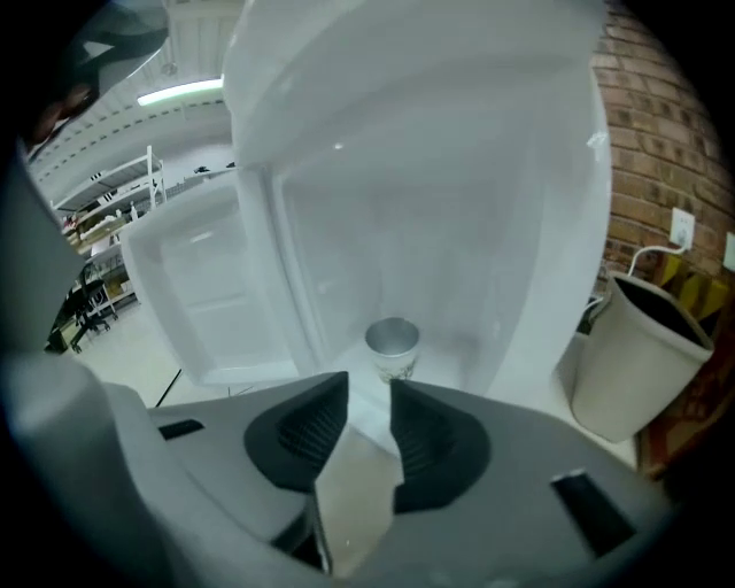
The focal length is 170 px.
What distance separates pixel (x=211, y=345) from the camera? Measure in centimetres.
around 24.4 centimetres
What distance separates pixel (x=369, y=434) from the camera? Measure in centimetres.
around 21.1 centimetres
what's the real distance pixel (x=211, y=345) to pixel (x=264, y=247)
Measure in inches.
around 9.0 inches
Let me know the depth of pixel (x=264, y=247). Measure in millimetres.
around 187 millimetres
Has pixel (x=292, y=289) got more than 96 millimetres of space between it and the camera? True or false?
true
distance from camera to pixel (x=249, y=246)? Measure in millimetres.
around 184 millimetres
